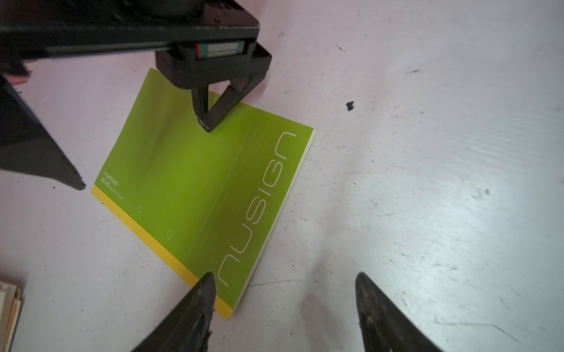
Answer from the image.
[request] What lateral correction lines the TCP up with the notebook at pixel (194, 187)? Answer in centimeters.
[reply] left 8.1 centimeters
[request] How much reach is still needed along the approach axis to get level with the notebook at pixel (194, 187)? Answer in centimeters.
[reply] 9.4 centimeters
